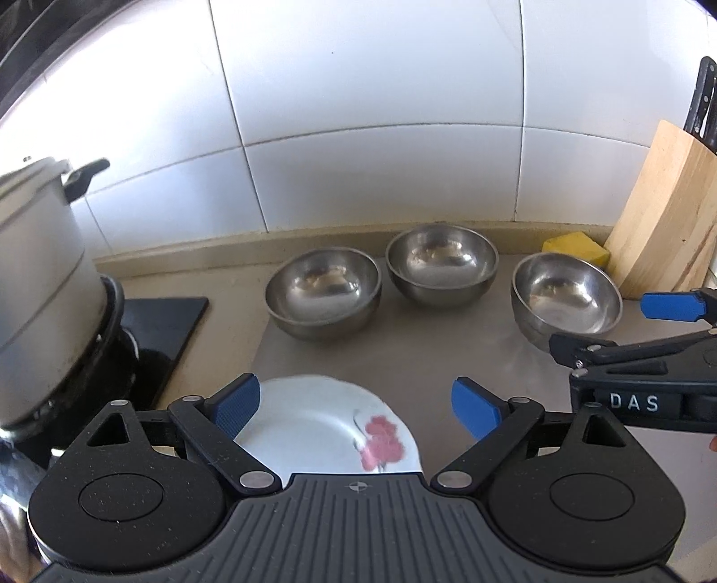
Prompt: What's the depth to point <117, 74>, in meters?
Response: 0.268 meters, roughly.

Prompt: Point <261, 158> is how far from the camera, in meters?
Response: Roughly 0.357 meters from the viewpoint.

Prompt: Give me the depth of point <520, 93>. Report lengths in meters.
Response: 0.270 meters or so.

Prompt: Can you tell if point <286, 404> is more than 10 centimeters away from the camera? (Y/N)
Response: Y

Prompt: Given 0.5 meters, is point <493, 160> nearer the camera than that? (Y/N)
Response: Y

